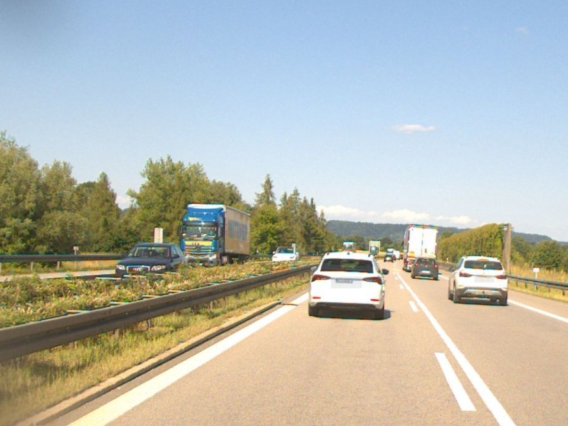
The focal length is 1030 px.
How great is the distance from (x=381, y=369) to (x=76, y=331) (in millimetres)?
3943

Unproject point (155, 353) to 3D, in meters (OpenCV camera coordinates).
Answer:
(-1.68, 1.78, 13.83)

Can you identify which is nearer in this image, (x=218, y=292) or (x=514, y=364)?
(x=514, y=364)

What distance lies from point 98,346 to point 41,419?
4.33m

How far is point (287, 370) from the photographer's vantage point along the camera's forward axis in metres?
13.1

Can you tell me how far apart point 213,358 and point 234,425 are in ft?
17.6

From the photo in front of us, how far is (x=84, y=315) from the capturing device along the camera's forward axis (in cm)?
1210

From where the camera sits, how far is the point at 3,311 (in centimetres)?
1078

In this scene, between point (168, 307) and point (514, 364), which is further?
point (168, 307)

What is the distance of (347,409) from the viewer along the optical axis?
9.89 meters

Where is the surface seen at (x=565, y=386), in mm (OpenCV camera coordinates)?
(3281, 1937, 11812)

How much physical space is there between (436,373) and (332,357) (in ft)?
7.09

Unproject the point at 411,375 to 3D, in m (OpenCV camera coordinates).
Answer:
(1.58, 1.92, 12.71)

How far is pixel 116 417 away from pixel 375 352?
676 centimetres

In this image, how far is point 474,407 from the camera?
10.1m

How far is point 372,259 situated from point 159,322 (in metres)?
5.79

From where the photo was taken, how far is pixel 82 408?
9809mm

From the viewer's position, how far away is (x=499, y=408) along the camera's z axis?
10.0 metres

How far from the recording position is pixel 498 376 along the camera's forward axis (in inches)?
494

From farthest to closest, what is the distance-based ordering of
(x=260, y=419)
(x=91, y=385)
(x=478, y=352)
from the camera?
(x=478, y=352) → (x=91, y=385) → (x=260, y=419)

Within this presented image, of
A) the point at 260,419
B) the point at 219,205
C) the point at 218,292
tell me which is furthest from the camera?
the point at 219,205

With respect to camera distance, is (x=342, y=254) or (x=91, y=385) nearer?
(x=91, y=385)

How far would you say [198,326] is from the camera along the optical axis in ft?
59.0
